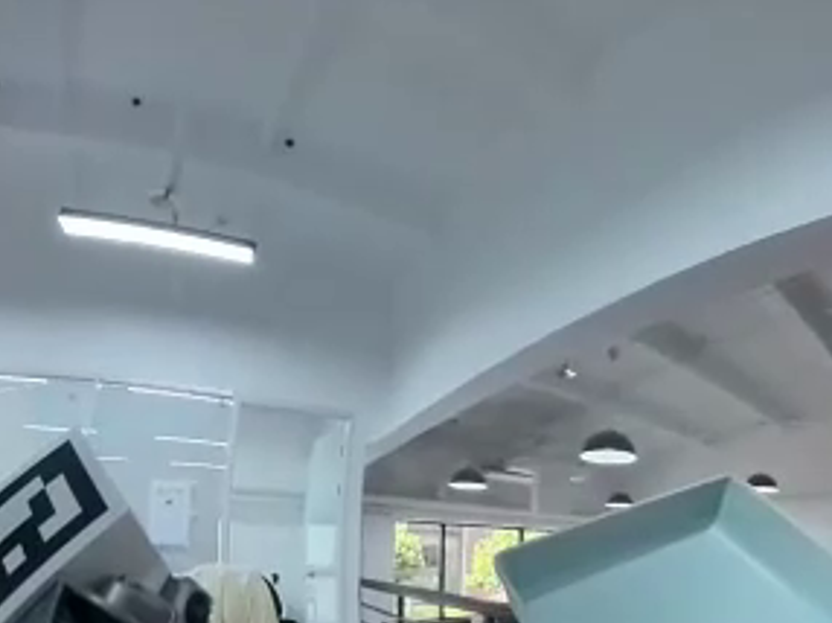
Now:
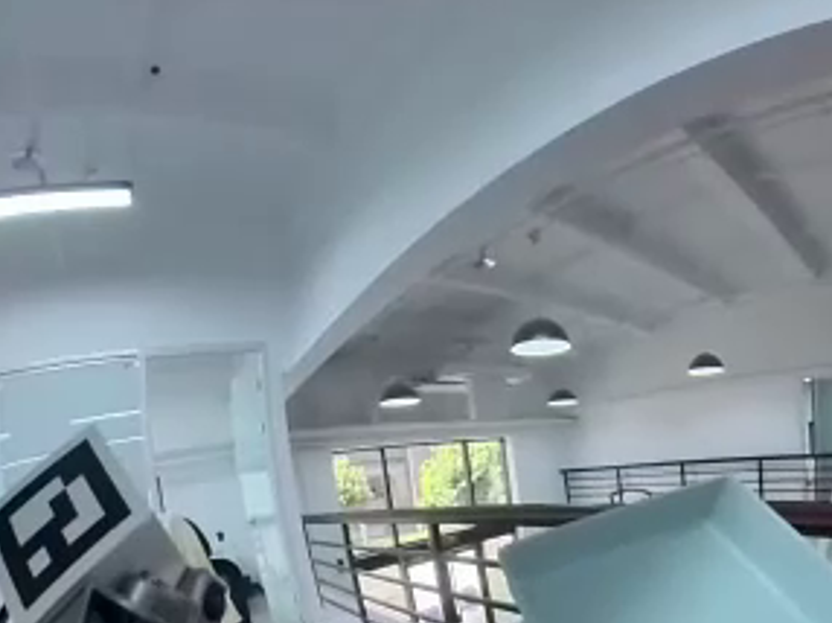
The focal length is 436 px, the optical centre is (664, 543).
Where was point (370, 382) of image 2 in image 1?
[444, 463]
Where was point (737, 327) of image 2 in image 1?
[793, 450]
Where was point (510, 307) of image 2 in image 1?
[583, 412]
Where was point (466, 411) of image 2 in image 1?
[528, 502]
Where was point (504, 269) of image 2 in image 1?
[584, 379]
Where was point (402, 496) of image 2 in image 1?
[453, 570]
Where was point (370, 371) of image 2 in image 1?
[447, 453]
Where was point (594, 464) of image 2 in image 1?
hidden
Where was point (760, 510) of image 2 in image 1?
moved
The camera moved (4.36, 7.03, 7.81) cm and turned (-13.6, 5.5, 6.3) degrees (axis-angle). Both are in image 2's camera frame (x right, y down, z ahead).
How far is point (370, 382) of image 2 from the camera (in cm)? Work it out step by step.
Match in image 1: (444, 463)
Lens distortion: too large to triangulate
Depth by eye ≈ 481.0 cm
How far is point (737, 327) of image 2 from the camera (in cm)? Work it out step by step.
Match in image 1: (793, 450)
Lens distortion: too large to triangulate
Depth by eye ≈ 599.7 cm
